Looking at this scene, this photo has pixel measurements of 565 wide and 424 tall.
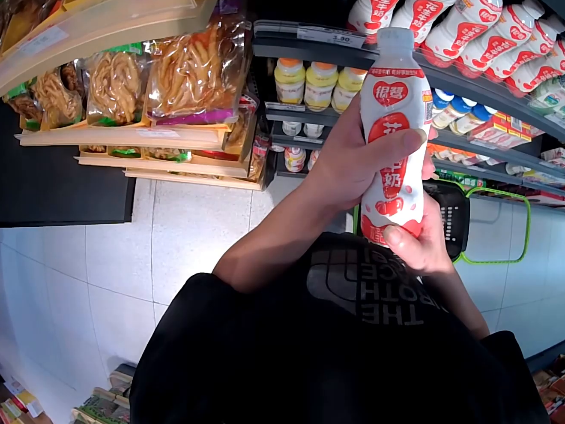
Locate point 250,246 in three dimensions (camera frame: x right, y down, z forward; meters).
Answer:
(-0.039, 0.041, 0.319)

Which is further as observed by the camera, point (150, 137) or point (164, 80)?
point (150, 137)

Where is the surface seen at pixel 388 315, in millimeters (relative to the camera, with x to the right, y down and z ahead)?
(107, 110, 245)

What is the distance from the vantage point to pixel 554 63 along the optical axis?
0.193 metres

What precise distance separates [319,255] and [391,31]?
27.5 centimetres

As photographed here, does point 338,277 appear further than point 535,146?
No

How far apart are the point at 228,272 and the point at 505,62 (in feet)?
1.813

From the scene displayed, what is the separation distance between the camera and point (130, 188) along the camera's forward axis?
4.193 ft

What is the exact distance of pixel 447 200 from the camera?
1.081 meters

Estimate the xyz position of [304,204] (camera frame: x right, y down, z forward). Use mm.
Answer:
(22, -7, 264)

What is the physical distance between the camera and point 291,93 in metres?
0.553

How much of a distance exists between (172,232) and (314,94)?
3.547 ft

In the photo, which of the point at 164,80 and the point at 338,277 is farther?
the point at 164,80

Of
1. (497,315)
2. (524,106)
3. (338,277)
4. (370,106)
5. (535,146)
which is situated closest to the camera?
(370,106)

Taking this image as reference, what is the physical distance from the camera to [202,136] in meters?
0.475

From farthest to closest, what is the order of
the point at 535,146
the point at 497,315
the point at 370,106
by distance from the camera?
1. the point at 497,315
2. the point at 535,146
3. the point at 370,106

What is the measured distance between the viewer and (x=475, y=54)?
0.907 ft

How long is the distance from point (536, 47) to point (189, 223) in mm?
1478

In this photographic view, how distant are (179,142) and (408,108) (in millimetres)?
444

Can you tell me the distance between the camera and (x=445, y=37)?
0.886 ft

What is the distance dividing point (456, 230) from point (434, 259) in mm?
958

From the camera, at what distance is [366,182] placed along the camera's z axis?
0.221 metres

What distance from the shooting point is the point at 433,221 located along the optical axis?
0.822 feet
